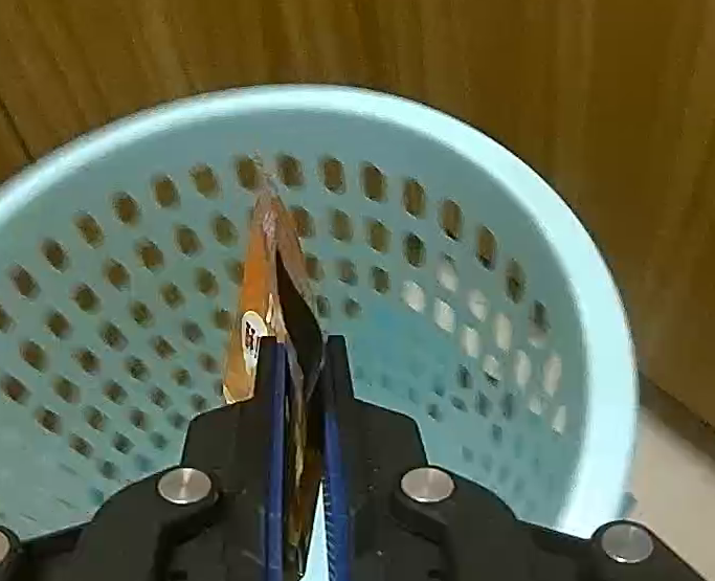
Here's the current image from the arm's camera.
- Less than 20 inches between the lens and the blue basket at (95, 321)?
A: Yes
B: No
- A
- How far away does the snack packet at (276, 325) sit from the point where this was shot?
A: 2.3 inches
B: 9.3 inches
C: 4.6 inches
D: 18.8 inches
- C
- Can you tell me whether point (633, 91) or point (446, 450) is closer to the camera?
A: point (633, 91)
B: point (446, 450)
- B
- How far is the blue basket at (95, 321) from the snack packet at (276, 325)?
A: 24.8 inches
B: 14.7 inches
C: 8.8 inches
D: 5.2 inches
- C
